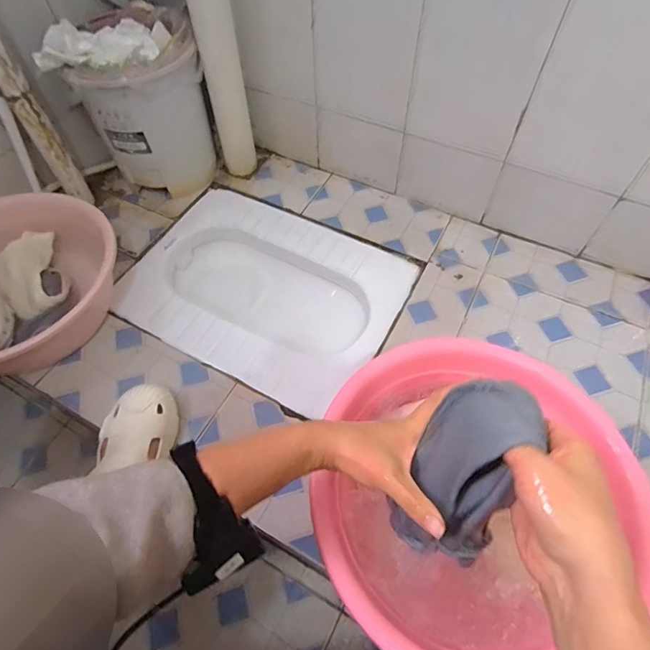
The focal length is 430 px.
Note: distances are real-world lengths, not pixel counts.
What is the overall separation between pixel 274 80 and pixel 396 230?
40.0 cm

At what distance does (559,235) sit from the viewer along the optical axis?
0.843 m

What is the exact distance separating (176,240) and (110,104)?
27.5cm

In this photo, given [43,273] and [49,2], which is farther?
[49,2]

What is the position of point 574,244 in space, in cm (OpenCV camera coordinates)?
(48.7, -15.9, 84.4)

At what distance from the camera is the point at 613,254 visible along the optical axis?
2.694 feet

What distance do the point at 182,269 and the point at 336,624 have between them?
683 mm

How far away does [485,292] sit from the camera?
2.695 feet

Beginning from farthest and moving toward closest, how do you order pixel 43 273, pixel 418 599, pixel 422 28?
pixel 43 273 → pixel 422 28 → pixel 418 599

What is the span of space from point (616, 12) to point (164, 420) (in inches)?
33.16

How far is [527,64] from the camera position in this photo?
640 mm

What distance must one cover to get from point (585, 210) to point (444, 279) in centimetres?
27.6

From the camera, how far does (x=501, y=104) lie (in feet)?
2.298

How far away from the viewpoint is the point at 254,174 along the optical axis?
1.006 metres

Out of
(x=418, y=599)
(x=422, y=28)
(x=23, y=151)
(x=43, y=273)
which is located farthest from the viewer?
(x=23, y=151)

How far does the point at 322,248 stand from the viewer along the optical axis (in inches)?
35.14

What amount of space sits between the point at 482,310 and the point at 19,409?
91.0 cm

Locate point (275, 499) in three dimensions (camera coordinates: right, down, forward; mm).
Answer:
(-71, 247, 630)

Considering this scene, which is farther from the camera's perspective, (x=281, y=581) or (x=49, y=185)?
(x=49, y=185)

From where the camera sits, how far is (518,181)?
79.2cm

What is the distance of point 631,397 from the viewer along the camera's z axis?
2.299 feet

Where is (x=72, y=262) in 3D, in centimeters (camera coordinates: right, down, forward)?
(-44.3, -11.1, 74.9)
